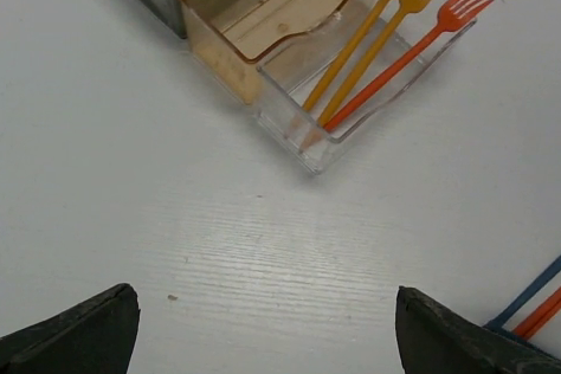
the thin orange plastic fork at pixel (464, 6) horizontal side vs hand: right
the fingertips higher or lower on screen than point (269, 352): higher
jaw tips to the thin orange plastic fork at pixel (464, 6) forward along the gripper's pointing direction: 27.8 centimetres
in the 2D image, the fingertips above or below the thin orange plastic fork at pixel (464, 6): below
